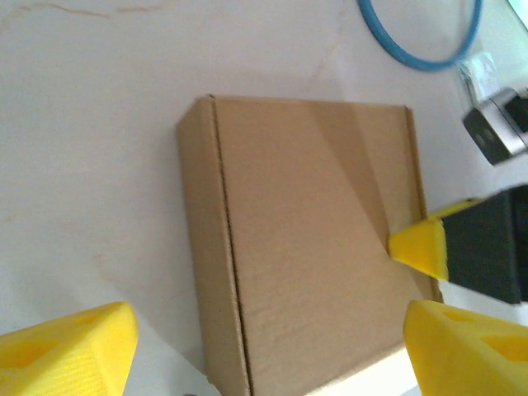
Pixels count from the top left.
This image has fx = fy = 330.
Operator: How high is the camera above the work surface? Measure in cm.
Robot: ~18.8 cm
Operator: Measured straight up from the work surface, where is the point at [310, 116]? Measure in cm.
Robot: ~4.9 cm
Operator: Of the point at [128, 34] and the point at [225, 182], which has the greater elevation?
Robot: the point at [225, 182]
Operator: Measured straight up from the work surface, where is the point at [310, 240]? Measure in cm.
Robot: ~4.7 cm
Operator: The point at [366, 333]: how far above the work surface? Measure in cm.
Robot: ~4.8 cm
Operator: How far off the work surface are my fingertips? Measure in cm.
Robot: ~10.5 cm
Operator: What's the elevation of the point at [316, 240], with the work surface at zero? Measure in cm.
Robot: ~4.7 cm
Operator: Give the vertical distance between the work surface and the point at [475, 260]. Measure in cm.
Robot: ~9.2 cm
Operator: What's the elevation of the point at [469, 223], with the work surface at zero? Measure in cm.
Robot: ~9.1 cm
